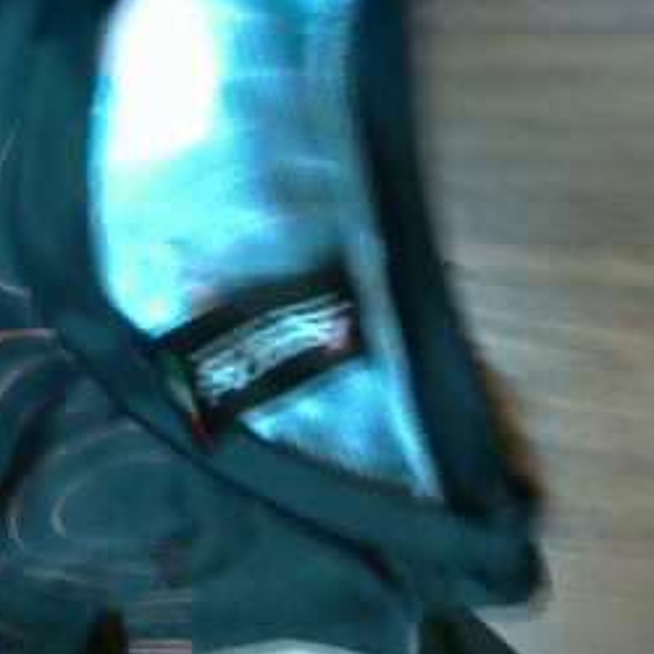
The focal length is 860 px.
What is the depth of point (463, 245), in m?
0.202
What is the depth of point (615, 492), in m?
0.228
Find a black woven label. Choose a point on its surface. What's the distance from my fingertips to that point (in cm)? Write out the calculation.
Where the fingertips would meet: at (266, 648), depth ≈ 9.5 cm
Black woven label: at (279, 334), depth ≈ 21.6 cm
Ahead = object depth - fingertip depth = 21.6 - 9.5 = 12.1 cm
Right of the fingertips ≈ 0.3 cm
Down from the fingertips ≈ -3.5 cm
Distance = sqrt(ahead^2 + right^2 + down^2) = sqrt(12.1^2 + 0.3^2 + (-3.5)^2) = 12.6 cm
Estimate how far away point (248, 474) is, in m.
0.240
